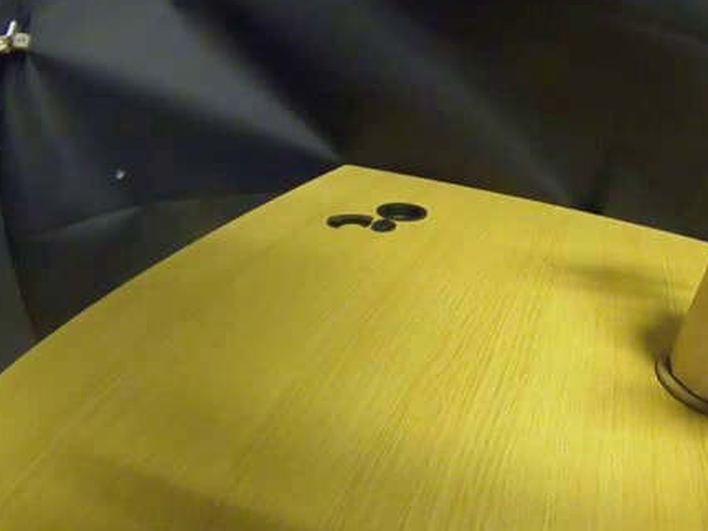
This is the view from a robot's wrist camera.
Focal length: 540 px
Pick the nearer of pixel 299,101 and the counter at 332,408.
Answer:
the counter at 332,408
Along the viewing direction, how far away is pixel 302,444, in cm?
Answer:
about 25.7 cm
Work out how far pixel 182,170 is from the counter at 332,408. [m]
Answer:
about 0.531 m
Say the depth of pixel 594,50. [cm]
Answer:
about 48.0 cm
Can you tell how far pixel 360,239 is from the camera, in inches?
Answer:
about 19.7 in
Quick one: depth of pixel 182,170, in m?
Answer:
about 0.700 m
